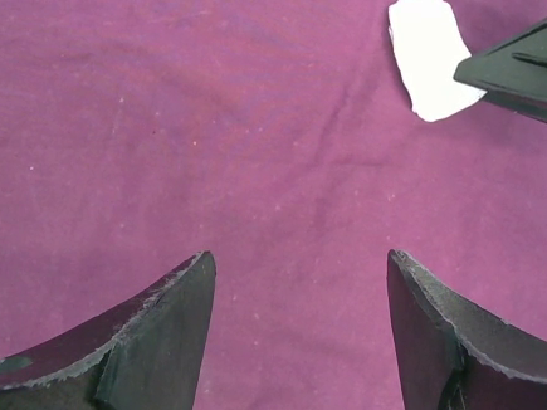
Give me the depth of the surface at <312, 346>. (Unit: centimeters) I'd say 29.2 centimeters.
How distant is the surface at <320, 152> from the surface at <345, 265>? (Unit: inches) I'd say 2.8 inches.
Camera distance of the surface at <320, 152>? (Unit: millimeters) The surface at <320, 152> sits about 287 millimeters away.
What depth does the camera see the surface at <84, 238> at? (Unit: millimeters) I'd estimate 244 millimeters.
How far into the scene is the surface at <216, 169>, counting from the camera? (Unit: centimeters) Looks like 26.6 centimeters.
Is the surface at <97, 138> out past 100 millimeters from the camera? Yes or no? yes
